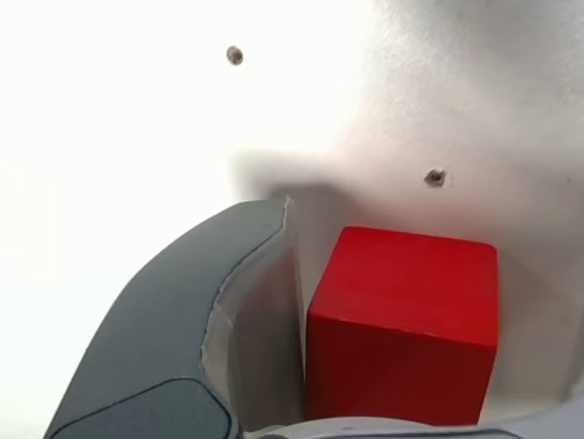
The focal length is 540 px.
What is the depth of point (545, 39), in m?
0.11
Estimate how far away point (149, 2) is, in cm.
13.3
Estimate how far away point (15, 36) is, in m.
0.15
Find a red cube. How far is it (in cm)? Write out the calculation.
Position in the image: (402, 309)
Opposite edges: (306, 322), (496, 331)
Size in pixels = √((496 - 306)² + (331 - 322)²) = 190 px
Physical size ≈ 3.9 cm
Depth = focal length · physical size / size in pixels = 540 · 3.9 / 190 = 11.1 cm
